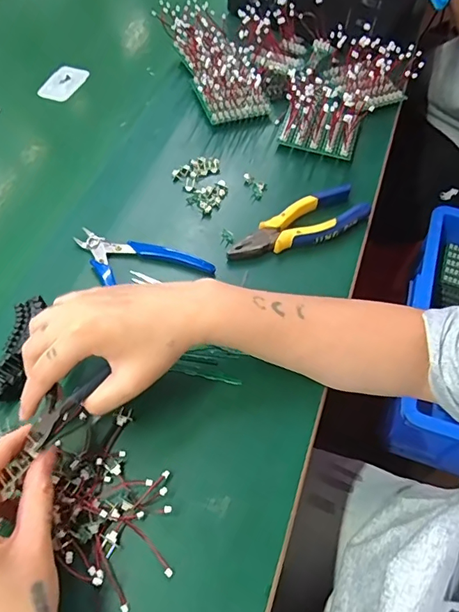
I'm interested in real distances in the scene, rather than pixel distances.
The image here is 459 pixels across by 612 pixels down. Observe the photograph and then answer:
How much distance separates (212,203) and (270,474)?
28.4cm

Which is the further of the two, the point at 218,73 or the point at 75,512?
the point at 218,73

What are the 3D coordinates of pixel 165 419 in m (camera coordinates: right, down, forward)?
(-0.051, 0.092, 0.378)

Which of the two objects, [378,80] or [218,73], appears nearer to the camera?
[218,73]

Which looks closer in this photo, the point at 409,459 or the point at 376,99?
the point at 376,99

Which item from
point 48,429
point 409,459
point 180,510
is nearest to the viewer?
point 48,429

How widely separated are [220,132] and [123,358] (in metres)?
0.353

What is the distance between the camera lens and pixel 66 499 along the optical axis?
1.085ft

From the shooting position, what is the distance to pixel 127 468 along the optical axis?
13.87 inches

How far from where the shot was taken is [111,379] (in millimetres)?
320

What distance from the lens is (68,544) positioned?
0.318 m

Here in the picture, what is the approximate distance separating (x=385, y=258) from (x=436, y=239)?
0.229 metres

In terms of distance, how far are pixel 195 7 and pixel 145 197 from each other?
28.7 cm

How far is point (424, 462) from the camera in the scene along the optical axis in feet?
2.241

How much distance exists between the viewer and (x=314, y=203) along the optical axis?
49.0 cm

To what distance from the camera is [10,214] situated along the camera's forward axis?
0.486 m

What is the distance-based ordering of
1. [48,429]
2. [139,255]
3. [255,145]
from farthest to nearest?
[255,145] > [139,255] > [48,429]

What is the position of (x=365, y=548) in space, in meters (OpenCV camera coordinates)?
(0.124, 0.222, 0.428)

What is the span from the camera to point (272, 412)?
0.383 metres

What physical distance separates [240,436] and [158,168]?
1.026ft

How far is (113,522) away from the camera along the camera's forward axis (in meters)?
0.331

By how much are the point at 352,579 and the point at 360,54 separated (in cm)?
57.5

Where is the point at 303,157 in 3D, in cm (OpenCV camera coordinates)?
(8.6, -17.3, 54.5)
